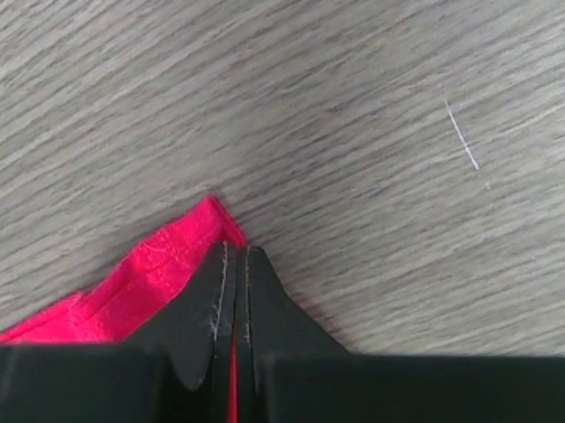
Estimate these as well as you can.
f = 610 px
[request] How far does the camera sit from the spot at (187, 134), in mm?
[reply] 146 mm
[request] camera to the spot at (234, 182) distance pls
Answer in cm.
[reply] 14.7 cm
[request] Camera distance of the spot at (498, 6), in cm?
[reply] 12.4 cm
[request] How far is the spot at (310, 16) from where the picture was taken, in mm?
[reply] 132 mm
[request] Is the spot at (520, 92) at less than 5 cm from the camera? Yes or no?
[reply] no
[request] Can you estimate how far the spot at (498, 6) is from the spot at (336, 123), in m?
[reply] 0.041 m
